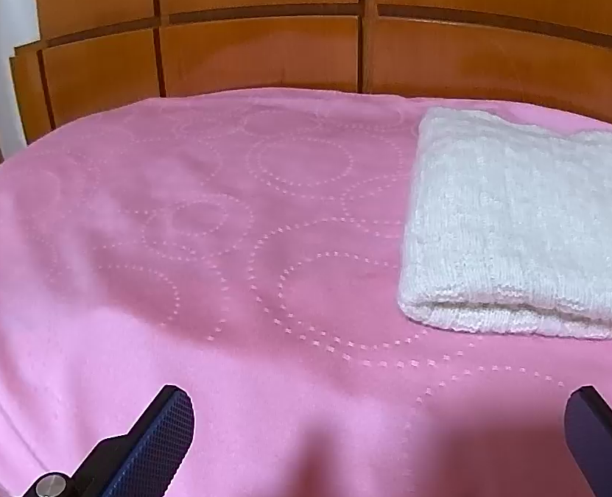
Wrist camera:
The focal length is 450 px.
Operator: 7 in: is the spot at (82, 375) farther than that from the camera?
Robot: Yes
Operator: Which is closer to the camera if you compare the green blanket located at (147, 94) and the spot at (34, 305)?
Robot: No green blanket in this image
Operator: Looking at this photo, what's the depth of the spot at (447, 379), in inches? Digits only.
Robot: 8.7
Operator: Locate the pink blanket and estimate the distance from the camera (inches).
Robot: (159, 275), 12.9 in
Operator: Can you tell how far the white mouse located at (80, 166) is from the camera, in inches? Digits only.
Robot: Not found
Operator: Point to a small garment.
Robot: (570, 246)
